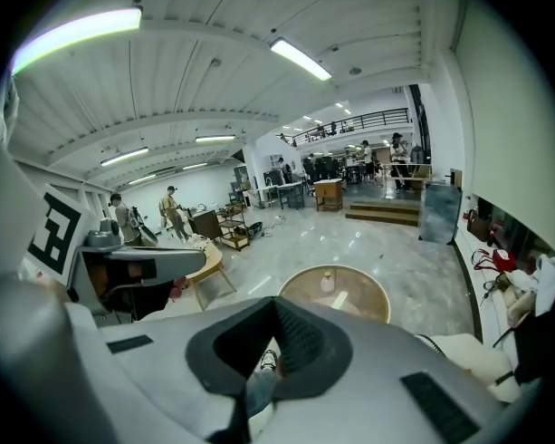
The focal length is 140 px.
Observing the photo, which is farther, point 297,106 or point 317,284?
point 297,106

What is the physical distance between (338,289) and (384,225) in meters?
1.986

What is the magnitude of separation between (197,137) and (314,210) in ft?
11.731

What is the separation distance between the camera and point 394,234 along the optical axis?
1.724m

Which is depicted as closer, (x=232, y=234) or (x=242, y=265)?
(x=242, y=265)

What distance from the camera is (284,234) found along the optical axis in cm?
255.3

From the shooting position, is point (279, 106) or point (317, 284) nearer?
point (317, 284)

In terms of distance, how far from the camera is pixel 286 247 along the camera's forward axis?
2.082 m

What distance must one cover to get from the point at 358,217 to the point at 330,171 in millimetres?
1694

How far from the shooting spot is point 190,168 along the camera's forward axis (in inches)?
195.71

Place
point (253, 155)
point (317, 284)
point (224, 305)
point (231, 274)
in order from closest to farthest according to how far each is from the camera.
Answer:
point (317, 284) → point (224, 305) → point (231, 274) → point (253, 155)

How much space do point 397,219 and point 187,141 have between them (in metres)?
5.578

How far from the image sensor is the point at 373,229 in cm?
199.2

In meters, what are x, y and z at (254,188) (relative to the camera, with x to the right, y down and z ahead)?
(-0.890, -1.308, 5.298)

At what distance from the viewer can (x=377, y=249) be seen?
59.58 inches

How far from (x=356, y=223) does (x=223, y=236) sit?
8.440 feet

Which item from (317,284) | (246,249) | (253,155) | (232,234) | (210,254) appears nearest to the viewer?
(317,284)

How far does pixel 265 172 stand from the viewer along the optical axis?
16.607 feet

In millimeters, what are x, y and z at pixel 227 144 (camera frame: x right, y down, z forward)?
(-1734, -2737, 4329)

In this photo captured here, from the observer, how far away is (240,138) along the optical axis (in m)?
4.496

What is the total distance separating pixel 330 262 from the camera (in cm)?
153.7

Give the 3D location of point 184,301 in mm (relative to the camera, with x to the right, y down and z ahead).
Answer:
(-1134, 951, 1316)

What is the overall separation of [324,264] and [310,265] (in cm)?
17.4
